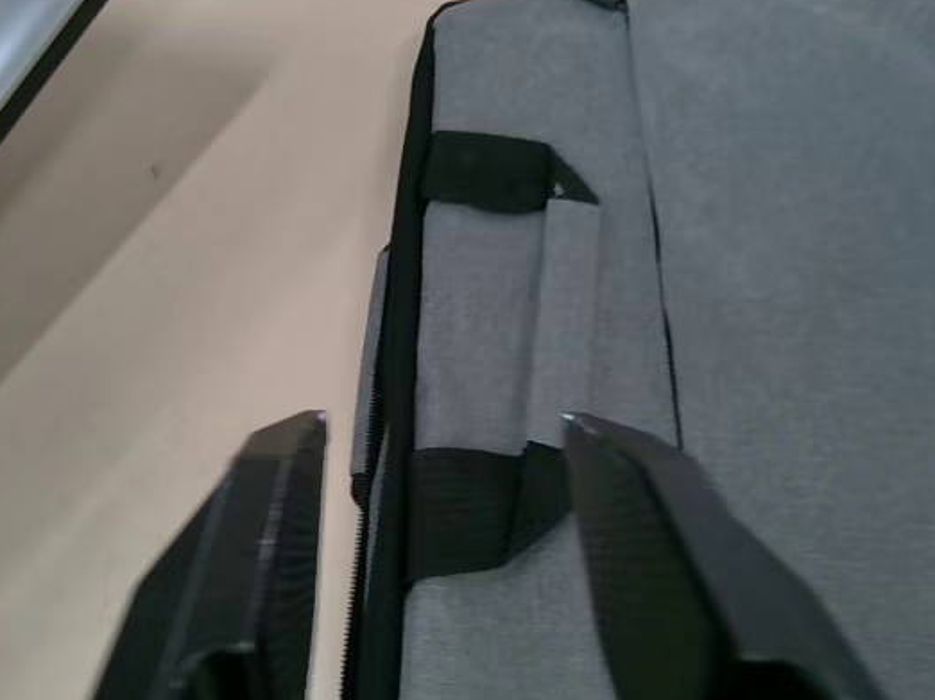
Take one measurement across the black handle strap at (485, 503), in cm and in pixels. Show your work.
Physical span ≈ 3.3 cm
Endpoints: (483, 452), (489, 568)
Span in the image = √((489 − 483)² + (568 − 452)²) = 116 px
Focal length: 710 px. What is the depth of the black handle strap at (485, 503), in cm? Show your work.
Depth = focal length × physical span / span in the image = 710 × 3.3 / 116 = 20.2 cm
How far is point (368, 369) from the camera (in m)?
0.241
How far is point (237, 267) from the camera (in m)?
0.275
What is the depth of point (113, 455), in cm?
23.8
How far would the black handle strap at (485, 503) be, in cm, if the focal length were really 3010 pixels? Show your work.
Depth = focal length × physical span / span in the image = 3010 × 3.3 / 116 = 85.6 cm
